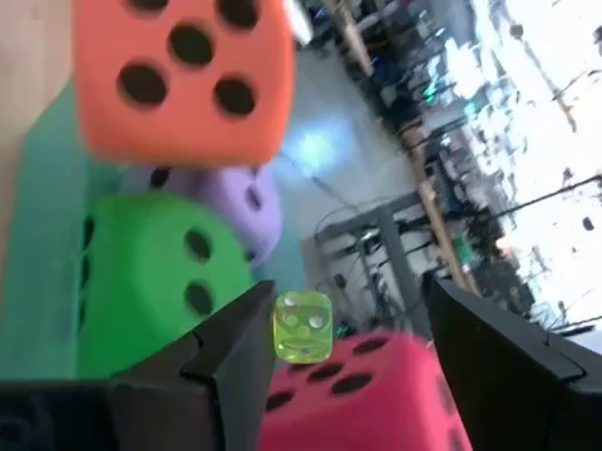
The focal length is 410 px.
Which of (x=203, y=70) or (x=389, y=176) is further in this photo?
(x=389, y=176)

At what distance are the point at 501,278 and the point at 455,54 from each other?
7.534 ft

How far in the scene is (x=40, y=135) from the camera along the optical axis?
212 millimetres

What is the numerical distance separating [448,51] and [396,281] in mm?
2639

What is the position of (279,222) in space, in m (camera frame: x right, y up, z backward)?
(-0.014, 0.002, -0.272)

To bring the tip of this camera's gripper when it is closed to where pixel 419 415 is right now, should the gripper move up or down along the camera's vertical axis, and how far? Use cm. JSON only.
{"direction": "down", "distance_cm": 4.2}

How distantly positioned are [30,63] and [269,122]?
7.38 inches

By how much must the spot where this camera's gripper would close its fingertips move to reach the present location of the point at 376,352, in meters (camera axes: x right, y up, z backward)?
(0.017, -0.033, -0.054)

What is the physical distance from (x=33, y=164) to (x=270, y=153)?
5.17 inches

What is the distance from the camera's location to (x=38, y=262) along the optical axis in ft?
0.574

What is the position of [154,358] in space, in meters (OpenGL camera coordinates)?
(-0.023, -0.021, -0.065)

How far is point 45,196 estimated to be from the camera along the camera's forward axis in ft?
0.622

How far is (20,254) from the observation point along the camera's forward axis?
0.616ft

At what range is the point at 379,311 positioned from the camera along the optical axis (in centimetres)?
273.2

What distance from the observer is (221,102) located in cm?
15.1

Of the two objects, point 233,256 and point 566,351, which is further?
point 233,256

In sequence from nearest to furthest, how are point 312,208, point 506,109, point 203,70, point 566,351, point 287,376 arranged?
1. point 566,351
2. point 203,70
3. point 287,376
4. point 312,208
5. point 506,109

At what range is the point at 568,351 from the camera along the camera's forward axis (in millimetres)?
65

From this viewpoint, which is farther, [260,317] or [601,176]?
[601,176]

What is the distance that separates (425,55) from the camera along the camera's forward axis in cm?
397.4

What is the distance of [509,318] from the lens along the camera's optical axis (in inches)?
3.10

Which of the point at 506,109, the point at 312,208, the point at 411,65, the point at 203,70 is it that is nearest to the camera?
the point at 203,70

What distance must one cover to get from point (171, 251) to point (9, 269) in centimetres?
8.4

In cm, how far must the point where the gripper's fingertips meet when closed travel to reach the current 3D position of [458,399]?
3.6

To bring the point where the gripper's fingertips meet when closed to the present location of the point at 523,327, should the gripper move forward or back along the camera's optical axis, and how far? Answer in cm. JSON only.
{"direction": "back", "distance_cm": 3.4}

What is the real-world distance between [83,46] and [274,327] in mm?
109

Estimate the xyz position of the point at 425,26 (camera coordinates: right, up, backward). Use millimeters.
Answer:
(1230, 1956, -3940)
